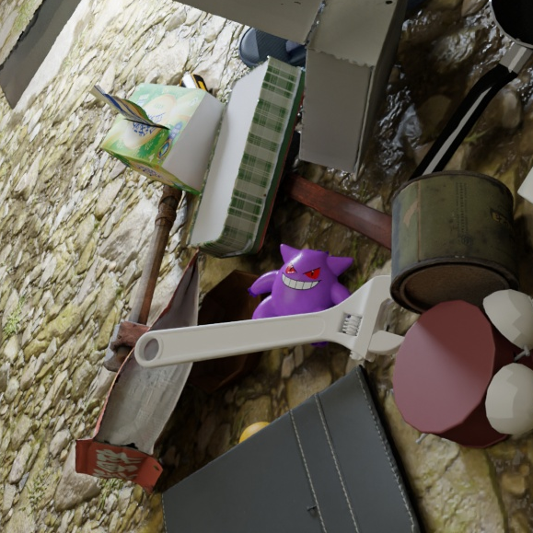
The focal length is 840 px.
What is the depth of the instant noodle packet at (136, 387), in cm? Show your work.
Endpoints: (195, 256), (131, 481)
Actual size ≈ 23.8 cm
Apparent size = √((195 − 131)² + (481 − 256)²) = 234 px
Depth = focal length × actual size / apparent size = 840 × 23.8 / 234 = 85.4 cm
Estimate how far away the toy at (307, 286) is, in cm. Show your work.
Endpoints: (248, 292), (350, 292)
Actual size ≈ 9.0 cm
Apparent size = 350 − 248 = 102 px
Depth = focal length × actual size / apparent size = 840 × 9.0 / 102 = 74.1 cm
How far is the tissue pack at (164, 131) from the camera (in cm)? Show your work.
Endpoints: (114, 119), (212, 153)
Actual size ≈ 12.2 cm
Apparent size = √((212 − 114)² + (153 − 119)²) = 104 px
Depth = focal length × actual size / apparent size = 840 × 12.2 / 104 = 98.5 cm
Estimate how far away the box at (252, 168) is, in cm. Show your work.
Endpoints: (275, 58), (218, 257)
Actual size ≈ 21.7 cm
Apparent size = √((275 − 218)² + (257 − 58)²) = 207 px
Depth = focal length × actual size / apparent size = 840 × 21.7 / 207 = 88.1 cm
